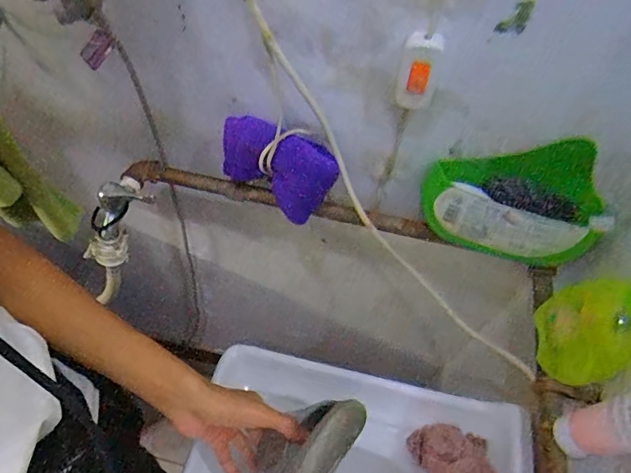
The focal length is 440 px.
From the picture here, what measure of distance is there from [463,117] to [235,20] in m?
0.24

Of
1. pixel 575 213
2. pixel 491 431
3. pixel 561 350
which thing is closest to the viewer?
pixel 561 350

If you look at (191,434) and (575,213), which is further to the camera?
(575,213)

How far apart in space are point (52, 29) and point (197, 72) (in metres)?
0.17

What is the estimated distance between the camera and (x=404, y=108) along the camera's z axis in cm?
46.4

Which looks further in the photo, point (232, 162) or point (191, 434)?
point (232, 162)

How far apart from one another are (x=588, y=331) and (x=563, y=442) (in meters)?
0.11

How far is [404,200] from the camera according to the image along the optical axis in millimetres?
582

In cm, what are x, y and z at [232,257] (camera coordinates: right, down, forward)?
(-15.5, 3.9, 81.9)

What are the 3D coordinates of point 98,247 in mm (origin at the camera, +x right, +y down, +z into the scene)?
(-270, 14, 538)

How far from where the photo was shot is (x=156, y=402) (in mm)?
409

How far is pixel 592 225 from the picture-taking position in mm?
474

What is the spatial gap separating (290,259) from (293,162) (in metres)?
0.30

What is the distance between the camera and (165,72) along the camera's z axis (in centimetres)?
50.3

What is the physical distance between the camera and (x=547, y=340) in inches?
18.55

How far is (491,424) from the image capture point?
0.57 meters

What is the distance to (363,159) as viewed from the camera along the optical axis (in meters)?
0.54

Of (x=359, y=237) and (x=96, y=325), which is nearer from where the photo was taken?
(x=96, y=325)

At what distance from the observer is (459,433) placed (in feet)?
1.83

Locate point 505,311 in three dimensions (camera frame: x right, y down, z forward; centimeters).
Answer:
(28.8, 11.5, 68.8)

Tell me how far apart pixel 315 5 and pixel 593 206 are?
0.35 m

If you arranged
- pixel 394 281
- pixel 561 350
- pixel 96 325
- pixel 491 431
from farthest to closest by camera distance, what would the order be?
pixel 394 281 > pixel 491 431 > pixel 561 350 > pixel 96 325
